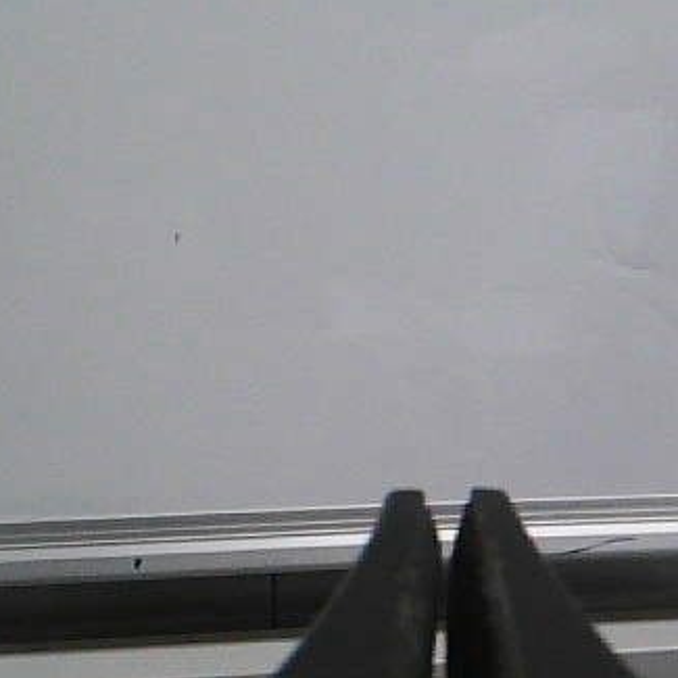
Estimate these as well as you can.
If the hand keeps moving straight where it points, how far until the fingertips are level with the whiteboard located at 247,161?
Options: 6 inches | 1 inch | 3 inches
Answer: 6 inches
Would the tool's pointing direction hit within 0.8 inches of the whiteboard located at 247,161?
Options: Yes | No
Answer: No
